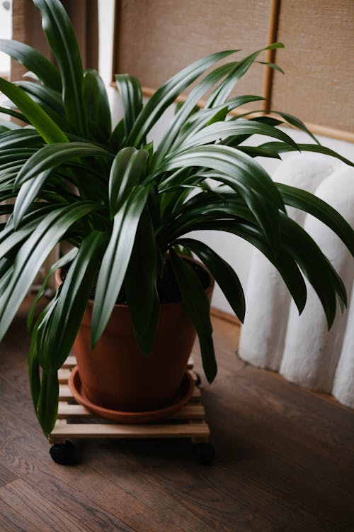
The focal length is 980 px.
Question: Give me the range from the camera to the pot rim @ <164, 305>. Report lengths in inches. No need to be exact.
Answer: approximately 69 inches

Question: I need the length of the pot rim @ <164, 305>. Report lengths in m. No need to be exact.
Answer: approximately 0.28 metres

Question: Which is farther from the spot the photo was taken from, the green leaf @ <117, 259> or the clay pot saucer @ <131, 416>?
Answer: the clay pot saucer

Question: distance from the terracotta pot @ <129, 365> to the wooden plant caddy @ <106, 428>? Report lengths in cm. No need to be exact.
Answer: approximately 14 centimetres

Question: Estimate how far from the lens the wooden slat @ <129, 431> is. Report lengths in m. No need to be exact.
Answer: approximately 1.83 metres

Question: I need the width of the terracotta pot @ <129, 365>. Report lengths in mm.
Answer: approximately 311 millimetres

